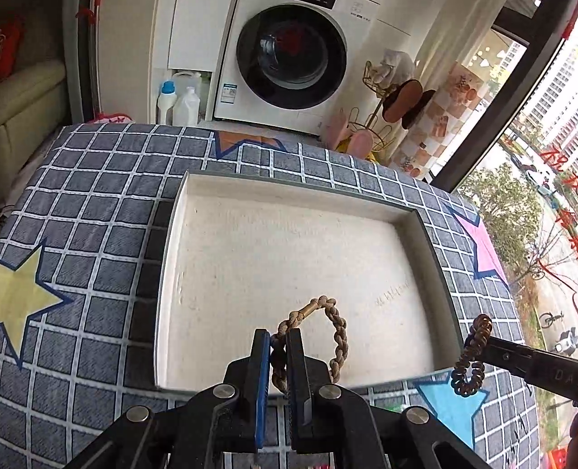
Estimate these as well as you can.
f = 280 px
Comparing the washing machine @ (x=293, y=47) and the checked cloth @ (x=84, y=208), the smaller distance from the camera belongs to the checked cloth.
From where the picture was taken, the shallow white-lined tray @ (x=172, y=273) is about 22.5 cm away.
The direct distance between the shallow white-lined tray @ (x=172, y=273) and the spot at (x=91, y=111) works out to 106.9 cm.
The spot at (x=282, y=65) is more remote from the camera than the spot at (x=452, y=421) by 84.7 cm.
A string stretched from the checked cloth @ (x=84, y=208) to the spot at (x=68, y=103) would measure 109.7 cm.
